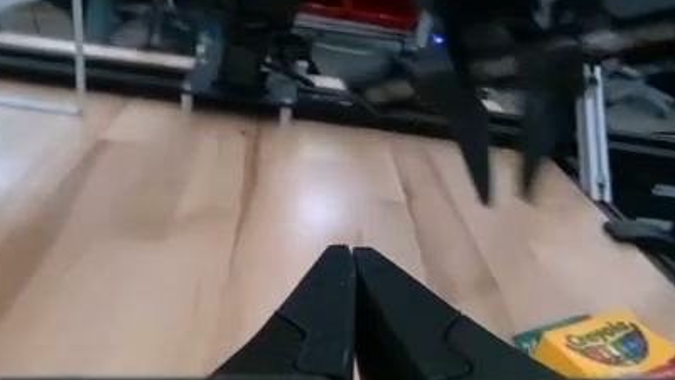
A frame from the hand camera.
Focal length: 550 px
Question: I'd like to know which is nearer the camera: the spot at (x=145, y=146) or the spot at (x=402, y=2).
(1) the spot at (x=402, y=2)
(2) the spot at (x=145, y=146)
Answer: 2

Question: I'd like to know which is nearer the camera: the spot at (x=238, y=304) or the spot at (x=402, y=19).
(1) the spot at (x=402, y=19)
(2) the spot at (x=238, y=304)
Answer: 2

Question: I'd like to know which is nearer the camera: the spot at (x=100, y=257) or the spot at (x=459, y=183).
(1) the spot at (x=459, y=183)
(2) the spot at (x=100, y=257)
Answer: 2

Question: Distance of the spot at (x=453, y=193) from the lens?
(1) 20.0 in
(2) 38.4 in
Answer: 1

